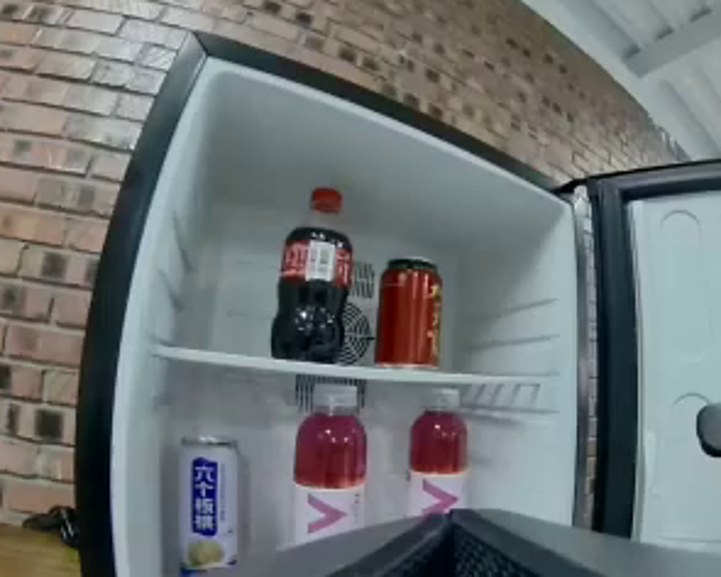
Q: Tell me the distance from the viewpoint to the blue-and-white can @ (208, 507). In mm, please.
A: Roughly 259 mm.
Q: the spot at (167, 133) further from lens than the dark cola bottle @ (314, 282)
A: No
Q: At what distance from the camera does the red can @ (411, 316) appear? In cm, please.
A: Roughly 35.2 cm from the viewpoint.
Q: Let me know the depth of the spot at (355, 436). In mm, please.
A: Looks like 304 mm.
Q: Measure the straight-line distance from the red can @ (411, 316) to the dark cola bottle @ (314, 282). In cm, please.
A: Best guess: 10.4 cm.
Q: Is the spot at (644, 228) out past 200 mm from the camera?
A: Yes
